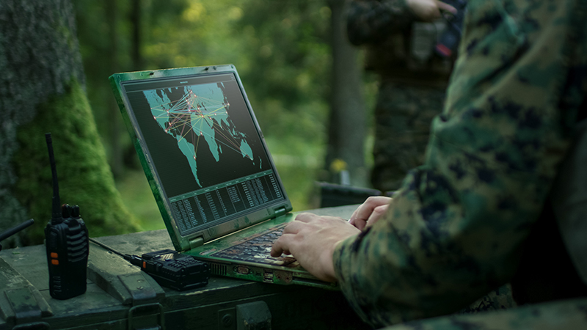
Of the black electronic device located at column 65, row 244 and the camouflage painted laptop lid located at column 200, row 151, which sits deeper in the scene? the camouflage painted laptop lid
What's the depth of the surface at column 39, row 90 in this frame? 148.4 cm
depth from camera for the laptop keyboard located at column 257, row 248 112.4 cm
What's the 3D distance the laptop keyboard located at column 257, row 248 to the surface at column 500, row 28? 49.9 cm
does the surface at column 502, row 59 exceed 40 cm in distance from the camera yes
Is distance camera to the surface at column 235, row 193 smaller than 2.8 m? yes
